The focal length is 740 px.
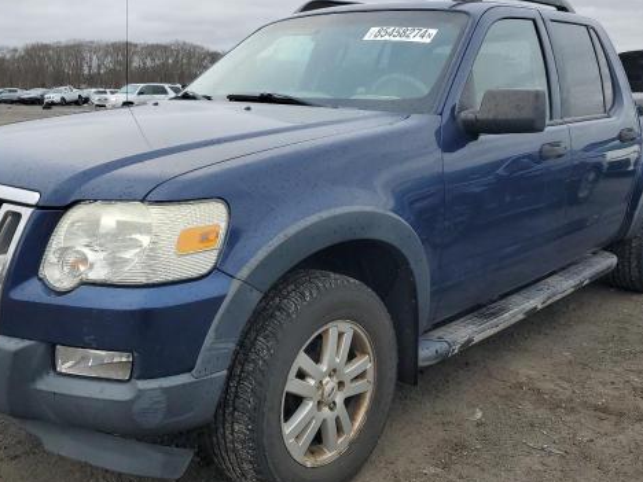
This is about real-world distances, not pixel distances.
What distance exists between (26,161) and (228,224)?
0.69m

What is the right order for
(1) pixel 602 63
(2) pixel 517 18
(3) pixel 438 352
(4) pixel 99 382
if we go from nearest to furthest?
(4) pixel 99 382 < (3) pixel 438 352 < (2) pixel 517 18 < (1) pixel 602 63

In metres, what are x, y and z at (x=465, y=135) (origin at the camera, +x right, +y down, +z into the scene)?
(0.59, -0.43, 3.05)

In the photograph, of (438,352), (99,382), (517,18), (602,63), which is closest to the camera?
(99,382)

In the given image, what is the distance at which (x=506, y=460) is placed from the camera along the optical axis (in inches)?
117

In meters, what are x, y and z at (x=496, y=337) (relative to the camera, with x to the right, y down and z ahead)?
(1.03, 0.57, 4.38)

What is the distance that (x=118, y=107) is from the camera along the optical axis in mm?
3655

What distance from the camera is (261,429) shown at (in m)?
2.31

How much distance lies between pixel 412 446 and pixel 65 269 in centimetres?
166

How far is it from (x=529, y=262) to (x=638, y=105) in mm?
1891

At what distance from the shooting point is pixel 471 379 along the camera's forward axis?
375 cm

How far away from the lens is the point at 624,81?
15.4 feet

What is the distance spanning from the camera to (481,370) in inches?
152

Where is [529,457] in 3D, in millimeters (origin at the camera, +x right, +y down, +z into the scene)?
(835, 871, 2990)

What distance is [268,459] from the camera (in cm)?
235

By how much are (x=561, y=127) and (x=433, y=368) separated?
1.40 metres

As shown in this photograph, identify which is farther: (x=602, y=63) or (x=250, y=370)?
(x=602, y=63)

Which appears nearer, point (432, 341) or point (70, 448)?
point (70, 448)

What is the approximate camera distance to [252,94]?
3527 millimetres

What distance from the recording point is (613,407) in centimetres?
348

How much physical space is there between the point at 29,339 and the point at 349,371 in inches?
42.7

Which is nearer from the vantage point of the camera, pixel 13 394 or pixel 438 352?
pixel 13 394

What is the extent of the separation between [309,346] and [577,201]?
79.8 inches
